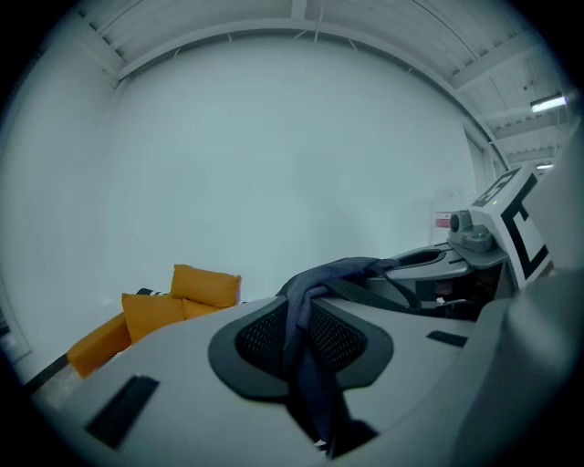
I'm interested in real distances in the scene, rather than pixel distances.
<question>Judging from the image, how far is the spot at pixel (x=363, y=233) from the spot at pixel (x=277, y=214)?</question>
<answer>roughly 18.9 inches</answer>
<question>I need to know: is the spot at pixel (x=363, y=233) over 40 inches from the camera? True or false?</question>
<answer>false</answer>
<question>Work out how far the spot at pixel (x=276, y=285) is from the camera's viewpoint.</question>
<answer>roughly 27.4 inches</answer>
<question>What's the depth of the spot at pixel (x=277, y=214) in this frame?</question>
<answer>roughly 26.7 inches</answer>
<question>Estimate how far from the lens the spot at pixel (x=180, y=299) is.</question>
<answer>roughly 20.5 inches</answer>
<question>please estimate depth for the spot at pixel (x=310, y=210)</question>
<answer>roughly 27.2 inches</answer>
